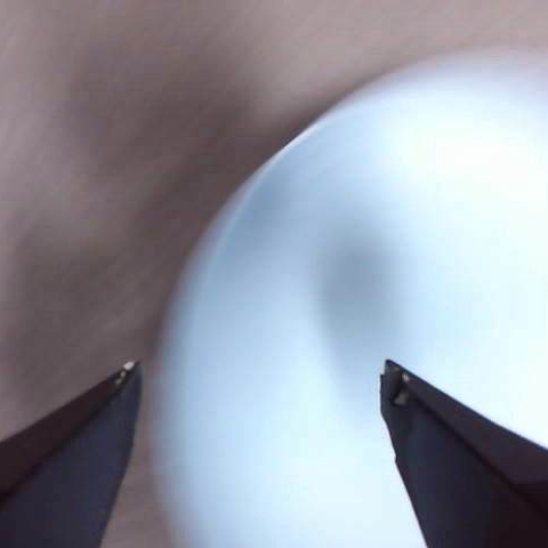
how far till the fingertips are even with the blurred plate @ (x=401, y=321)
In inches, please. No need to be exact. 3
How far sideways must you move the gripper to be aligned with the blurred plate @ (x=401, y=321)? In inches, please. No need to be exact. 2 to the right
